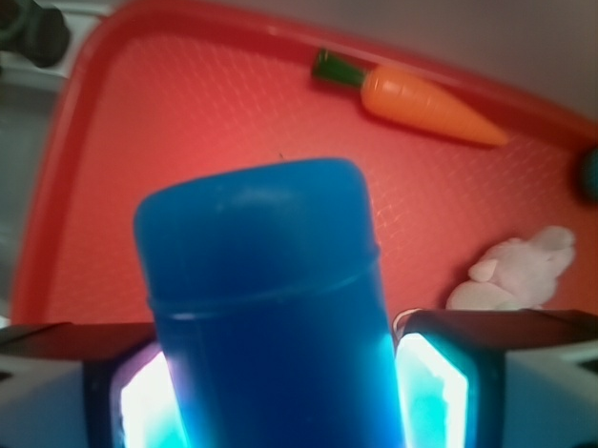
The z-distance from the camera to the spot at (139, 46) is 20 cm.
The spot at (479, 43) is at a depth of 19 cm.
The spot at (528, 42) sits 19 cm from the camera.
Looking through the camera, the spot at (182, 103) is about 20 cm away.
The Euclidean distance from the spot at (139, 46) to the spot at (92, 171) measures 9 cm.
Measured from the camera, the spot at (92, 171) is 20 cm away.
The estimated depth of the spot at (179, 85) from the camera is 20 cm.
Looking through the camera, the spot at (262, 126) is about 20 cm away.
